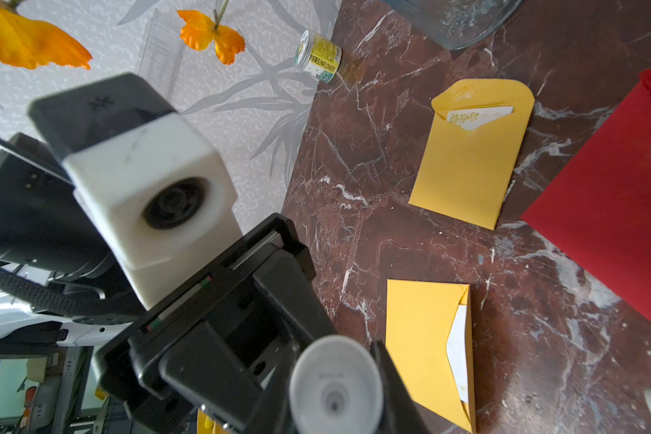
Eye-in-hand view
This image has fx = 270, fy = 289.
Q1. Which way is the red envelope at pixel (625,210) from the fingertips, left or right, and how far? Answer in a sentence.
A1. Centering the tool tip on the red envelope at pixel (625,210) calls for a sideways translation of 7.3 inches right.

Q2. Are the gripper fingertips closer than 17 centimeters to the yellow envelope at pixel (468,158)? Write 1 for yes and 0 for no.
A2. 0

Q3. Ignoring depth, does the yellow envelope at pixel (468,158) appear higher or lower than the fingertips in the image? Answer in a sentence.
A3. In the image, the yellow envelope at pixel (468,158) appears higher than the fingertips.

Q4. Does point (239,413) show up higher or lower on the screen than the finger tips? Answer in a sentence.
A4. Point (239,413) is lower in the 2D image.

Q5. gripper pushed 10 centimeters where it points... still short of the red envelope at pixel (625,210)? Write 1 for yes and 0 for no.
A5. 0

